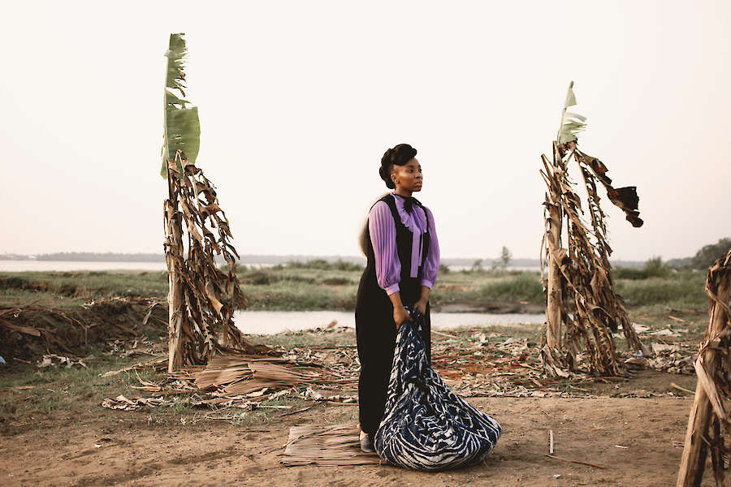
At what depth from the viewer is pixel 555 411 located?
4.29 metres

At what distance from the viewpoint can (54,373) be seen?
6172 millimetres

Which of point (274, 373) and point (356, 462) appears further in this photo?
point (274, 373)

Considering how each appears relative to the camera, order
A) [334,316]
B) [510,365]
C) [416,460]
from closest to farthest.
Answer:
1. [416,460]
2. [510,365]
3. [334,316]

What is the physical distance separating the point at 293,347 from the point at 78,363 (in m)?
2.63

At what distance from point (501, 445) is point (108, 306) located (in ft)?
22.0

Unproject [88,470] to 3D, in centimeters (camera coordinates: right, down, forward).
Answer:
(-162, 133, 338)

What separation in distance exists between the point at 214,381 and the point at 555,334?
11.4 ft

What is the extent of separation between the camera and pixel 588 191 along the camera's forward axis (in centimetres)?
592

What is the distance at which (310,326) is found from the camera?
40.5 feet

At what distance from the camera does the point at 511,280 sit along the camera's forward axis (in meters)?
20.5

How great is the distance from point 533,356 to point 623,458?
4.07 m

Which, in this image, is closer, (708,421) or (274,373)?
(708,421)

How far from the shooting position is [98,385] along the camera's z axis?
5633 mm

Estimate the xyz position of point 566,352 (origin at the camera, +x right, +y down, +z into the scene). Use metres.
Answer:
(2.12, 1.15, 6.09)

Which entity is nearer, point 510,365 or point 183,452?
point 183,452

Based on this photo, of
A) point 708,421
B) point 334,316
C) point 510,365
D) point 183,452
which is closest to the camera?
point 708,421

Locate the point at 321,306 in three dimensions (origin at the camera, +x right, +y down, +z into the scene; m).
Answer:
(-1.27, 1.80, 16.58)

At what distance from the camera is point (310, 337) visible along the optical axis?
923 centimetres

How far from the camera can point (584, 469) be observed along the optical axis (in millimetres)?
3047

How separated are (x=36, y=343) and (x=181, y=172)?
109 inches

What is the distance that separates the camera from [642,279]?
23031mm

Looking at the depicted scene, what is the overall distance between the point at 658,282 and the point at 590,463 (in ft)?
56.1
